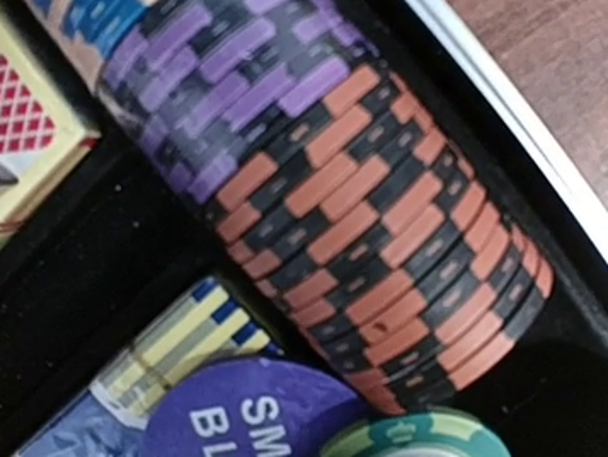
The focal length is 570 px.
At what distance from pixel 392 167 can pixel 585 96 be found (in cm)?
7.0

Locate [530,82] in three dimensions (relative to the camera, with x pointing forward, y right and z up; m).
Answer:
(0.117, 0.050, 0.032)

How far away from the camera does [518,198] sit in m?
0.093

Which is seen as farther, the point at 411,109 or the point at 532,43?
the point at 532,43

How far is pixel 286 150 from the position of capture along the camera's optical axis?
7.4 centimetres

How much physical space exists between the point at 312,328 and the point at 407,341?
15 mm

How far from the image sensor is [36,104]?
9.1cm

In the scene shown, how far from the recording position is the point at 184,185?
8.3 centimetres

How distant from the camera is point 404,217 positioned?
7.6 cm

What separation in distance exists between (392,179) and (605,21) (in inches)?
3.21

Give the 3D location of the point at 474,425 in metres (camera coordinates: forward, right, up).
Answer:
(0.090, 0.028, -0.033)

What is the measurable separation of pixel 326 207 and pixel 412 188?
0.012 metres

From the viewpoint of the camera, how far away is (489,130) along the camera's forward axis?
0.089m

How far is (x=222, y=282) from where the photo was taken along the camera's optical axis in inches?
3.84

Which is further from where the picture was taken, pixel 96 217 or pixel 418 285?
pixel 96 217

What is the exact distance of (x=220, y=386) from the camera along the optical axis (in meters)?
0.095

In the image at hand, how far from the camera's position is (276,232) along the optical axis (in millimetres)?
78

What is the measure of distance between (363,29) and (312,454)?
72 mm

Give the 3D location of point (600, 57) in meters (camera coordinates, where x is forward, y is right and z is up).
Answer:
(0.116, 0.068, 0.040)

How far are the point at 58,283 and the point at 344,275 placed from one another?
0.070m

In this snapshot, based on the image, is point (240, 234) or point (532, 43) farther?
point (532, 43)
